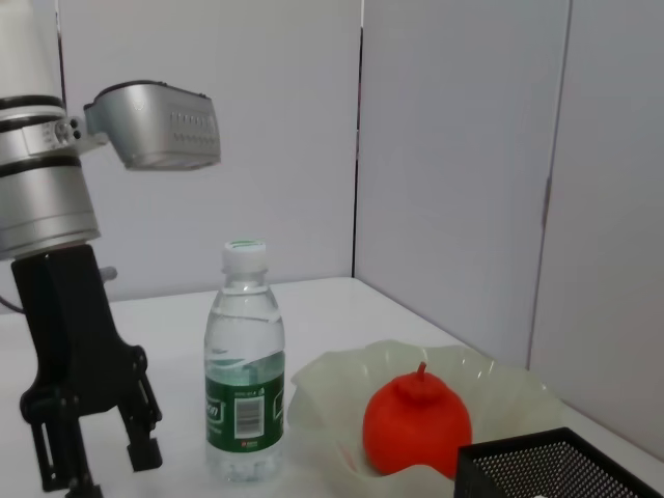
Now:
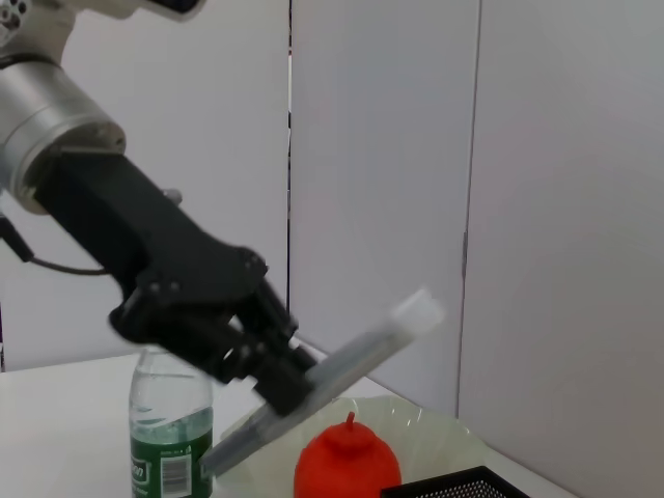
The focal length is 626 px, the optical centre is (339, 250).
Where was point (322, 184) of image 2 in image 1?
[393, 125]
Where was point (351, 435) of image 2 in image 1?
[422, 385]
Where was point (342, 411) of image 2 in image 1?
[412, 359]
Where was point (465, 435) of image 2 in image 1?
[540, 390]
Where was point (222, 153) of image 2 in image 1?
[291, 91]
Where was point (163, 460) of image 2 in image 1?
[237, 400]
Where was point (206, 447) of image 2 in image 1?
[279, 390]
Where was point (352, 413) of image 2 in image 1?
[423, 363]
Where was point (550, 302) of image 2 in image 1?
[640, 256]
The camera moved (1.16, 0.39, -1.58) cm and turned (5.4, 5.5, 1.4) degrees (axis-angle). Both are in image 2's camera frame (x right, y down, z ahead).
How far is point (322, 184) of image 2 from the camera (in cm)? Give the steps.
Match in image 1: (393, 125)
Lens distortion: small
With the camera's turn undone = (393, 125) rotated by (-5.4, -5.5, -1.4) degrees = (330, 185)
Parallax in x = 330 - 322 = 8 px, too small to triangulate
Depth by eye: about 87.9 cm
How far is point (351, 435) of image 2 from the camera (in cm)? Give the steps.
Match in image 1: (422, 385)
Lens distortion: small
With the camera's turn undone = (422, 385) rotated by (-5.4, -5.5, -1.4) degrees = (367, 445)
Parallax in x = 367 - 351 = 16 px
Pixels from centre = 367 - 339 = 28 px
Depth = (focal length * move right - pixels from centre * move ahead) / parallax = (626 * 1.16 - 28 * (-1.58)) / 16 = (726.16 - (-44.24)) / 16 = 770.4 / 16 = 48.1 cm
